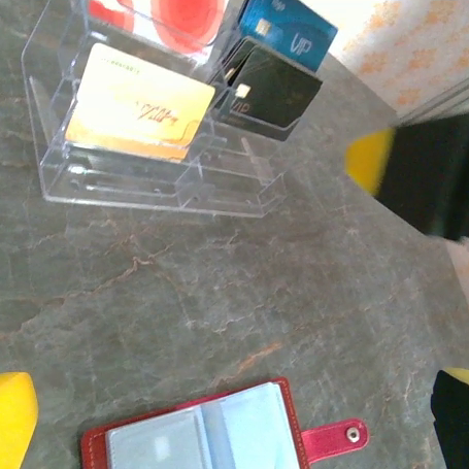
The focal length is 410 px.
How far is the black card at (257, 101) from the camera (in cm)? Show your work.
Physical span ≈ 5.7 cm
Edge pixels: (244, 128), (282, 56)
Span in pixels = √((282 - 244)² + (128 - 56)²) = 81 px
Distance = focal length × physical span / span in pixels = 410 × 5.7 / 81 = 28.9 cm
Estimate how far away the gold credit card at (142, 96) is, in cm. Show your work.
Physical span ≈ 5.4 cm
Edge pixels: (121, 151), (155, 65)
Span in pixels = √((155 - 121)² + (151 - 65)²) = 92 px
Distance = focal length × physical span / span in pixels = 410 × 5.4 / 92 = 24.1 cm
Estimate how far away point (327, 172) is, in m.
0.503
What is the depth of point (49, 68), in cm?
26.5
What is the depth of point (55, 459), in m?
0.184
